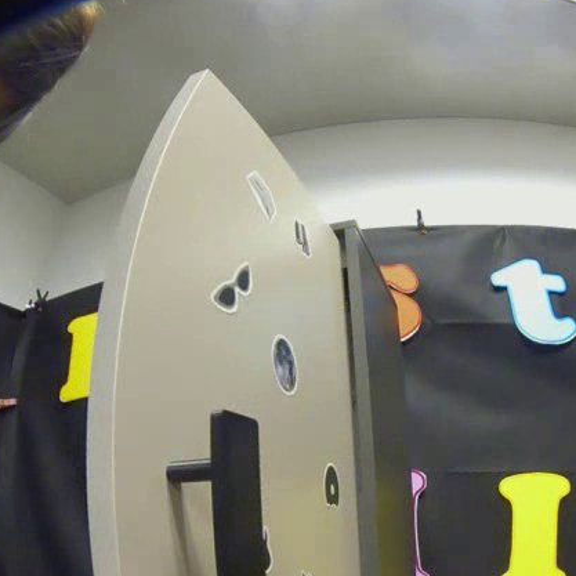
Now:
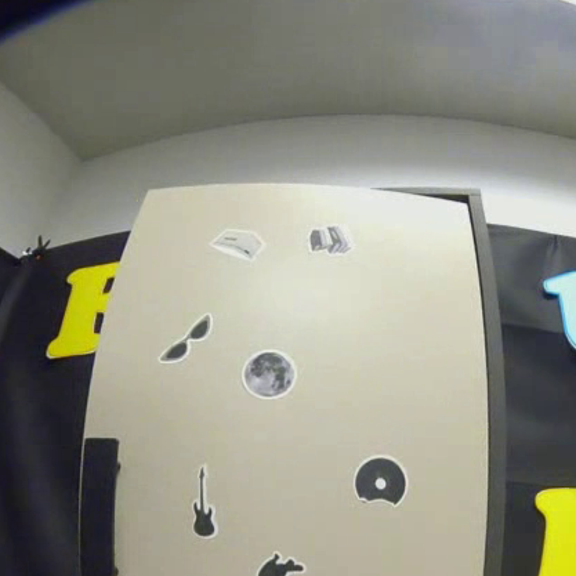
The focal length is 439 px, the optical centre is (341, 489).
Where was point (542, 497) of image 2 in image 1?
[506, 484]
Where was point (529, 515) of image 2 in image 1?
[494, 502]
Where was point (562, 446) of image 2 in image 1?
[526, 433]
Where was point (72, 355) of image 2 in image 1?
[78, 398]
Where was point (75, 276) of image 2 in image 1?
[73, 325]
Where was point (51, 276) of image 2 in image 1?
[54, 327]
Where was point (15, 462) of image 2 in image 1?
[46, 493]
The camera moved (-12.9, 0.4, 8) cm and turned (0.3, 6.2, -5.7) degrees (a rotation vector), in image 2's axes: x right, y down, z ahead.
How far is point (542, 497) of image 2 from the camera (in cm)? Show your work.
Match in image 1: (506, 484)
Lens distortion: too large to triangulate
Depth ~ 69.8 cm
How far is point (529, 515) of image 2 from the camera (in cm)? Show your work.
Match in image 1: (494, 502)
Lens distortion: too large to triangulate
Depth ~ 69.9 cm
